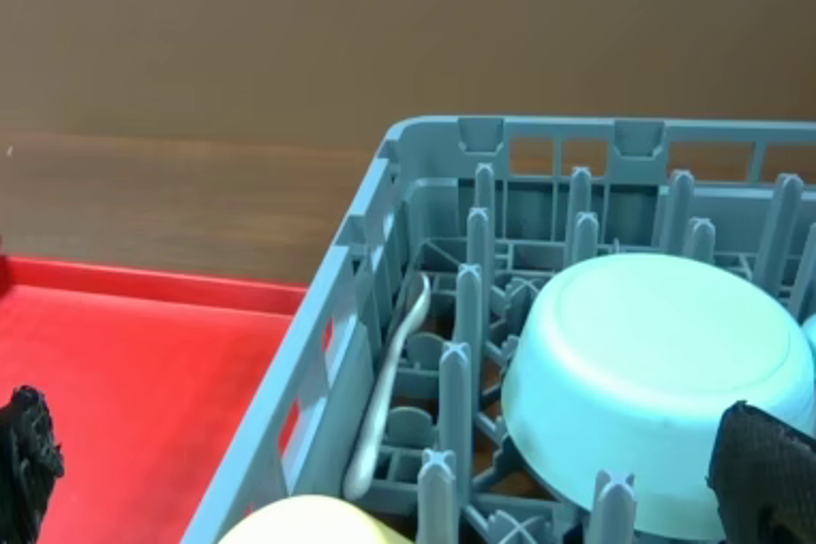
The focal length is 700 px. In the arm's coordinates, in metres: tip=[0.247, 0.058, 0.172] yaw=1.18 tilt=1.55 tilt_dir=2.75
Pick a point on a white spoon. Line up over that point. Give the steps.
White spoon: at (395, 360)
Where the gripper would land: below the image
Offset right in the image: about -0.004 m
Offset up in the image: about 0.207 m
Image right, in the arm's axes = (cos(yaw), sin(yaw)) = (cos(1.18), sin(1.18)) = (0.381, 0.925)
Image up, in the arm's axes = (-sin(yaw), cos(yaw)) = (-0.925, 0.381)
Move = offset right * image right + offset up * image up = -0.004 * (0.381, 0.925) + 0.207 * (-0.925, 0.381) = (-0.193, 0.075) m
New position = tip + move = (0.247, 0.058) + (-0.193, 0.075) = (0.054, 0.133) m
Length of the move = sqrt((-0.193)^2 + 0.075^2) = 0.207 m
Lined up before moving (within 0.02 m)? 0.207 >= 0.02, so no
